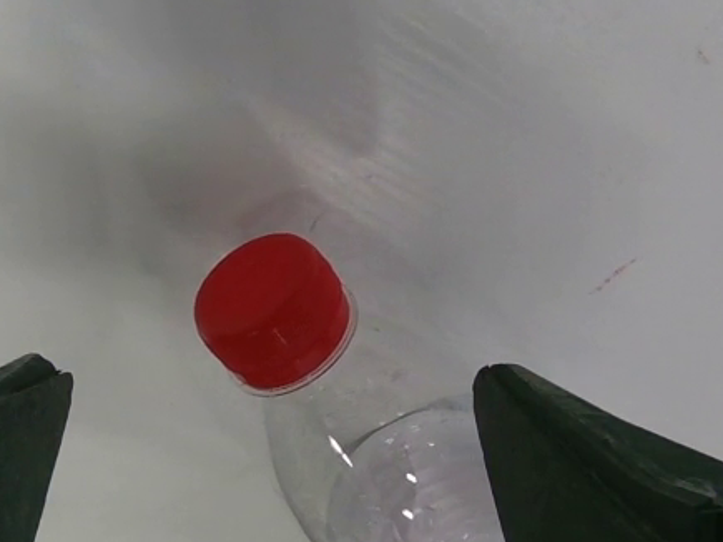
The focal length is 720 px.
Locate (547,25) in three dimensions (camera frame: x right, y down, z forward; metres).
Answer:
(0.042, -0.056, 0.170)

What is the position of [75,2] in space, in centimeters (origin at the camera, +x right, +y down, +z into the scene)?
(-5.8, -5.5, 14.0)

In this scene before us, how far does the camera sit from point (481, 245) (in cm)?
20.5

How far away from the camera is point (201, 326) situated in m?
0.152

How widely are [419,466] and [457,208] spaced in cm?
7.2

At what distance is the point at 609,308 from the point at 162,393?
0.460ft

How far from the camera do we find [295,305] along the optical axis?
0.483 feet

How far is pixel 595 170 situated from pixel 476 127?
0.039m

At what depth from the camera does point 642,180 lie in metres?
0.205

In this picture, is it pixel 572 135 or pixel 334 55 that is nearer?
pixel 334 55

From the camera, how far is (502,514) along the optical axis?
0.432 ft

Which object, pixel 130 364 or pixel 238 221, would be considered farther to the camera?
pixel 130 364

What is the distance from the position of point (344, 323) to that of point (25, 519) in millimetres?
74

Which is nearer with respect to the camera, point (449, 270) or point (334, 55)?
point (334, 55)

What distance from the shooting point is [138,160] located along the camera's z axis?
164mm

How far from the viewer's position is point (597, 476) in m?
0.094

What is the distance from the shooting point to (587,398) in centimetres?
25.8

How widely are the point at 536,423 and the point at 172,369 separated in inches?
4.87

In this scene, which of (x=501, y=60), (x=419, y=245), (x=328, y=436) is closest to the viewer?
(x=501, y=60)

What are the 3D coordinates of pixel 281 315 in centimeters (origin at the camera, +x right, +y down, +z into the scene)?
(-1.7, 0.9, 14.6)

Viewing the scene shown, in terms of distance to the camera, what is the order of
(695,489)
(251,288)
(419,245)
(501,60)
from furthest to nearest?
(419,245), (501,60), (251,288), (695,489)

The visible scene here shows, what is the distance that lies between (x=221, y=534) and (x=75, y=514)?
0.177 feet

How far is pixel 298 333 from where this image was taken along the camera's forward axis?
0.148 m
